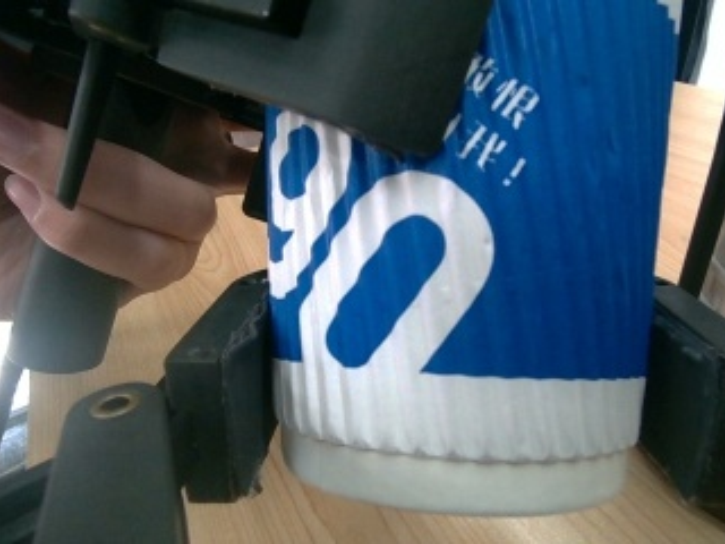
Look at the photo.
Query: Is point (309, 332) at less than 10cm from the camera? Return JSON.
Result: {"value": true}
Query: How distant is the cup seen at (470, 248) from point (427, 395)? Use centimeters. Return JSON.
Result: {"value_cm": 1.9}
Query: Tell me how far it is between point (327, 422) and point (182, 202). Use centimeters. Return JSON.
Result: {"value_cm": 9.1}
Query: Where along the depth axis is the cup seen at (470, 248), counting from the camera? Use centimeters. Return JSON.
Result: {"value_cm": 5.8}
